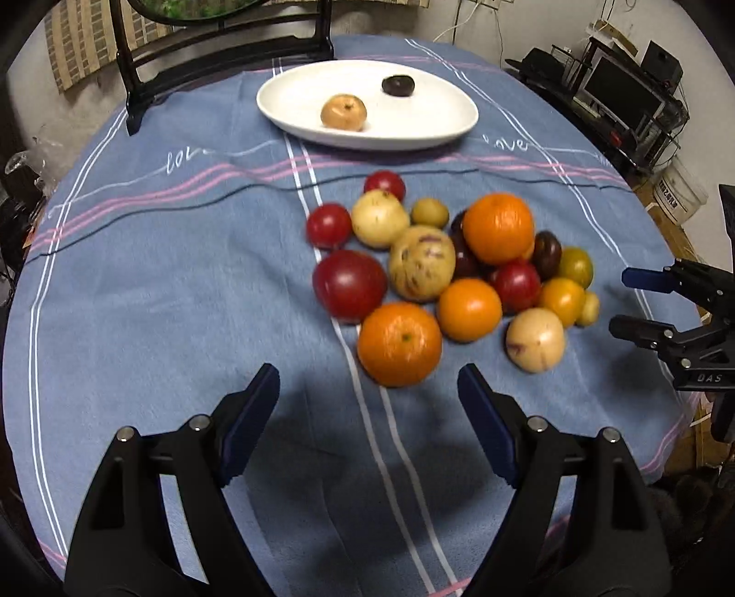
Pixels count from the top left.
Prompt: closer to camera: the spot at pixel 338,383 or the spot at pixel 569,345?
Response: The spot at pixel 338,383

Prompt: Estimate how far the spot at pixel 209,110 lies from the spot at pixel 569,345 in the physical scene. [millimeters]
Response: About 464 mm

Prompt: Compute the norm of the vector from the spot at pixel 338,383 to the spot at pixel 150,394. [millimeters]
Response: About 120 mm

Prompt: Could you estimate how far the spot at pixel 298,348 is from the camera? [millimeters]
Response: About 153 mm

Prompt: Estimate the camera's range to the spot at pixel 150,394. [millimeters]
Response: About 127 mm

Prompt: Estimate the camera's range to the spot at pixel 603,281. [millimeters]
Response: About 201 mm

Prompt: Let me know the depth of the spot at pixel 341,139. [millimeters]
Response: About 208 mm

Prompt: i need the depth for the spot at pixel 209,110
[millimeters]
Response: About 270 mm

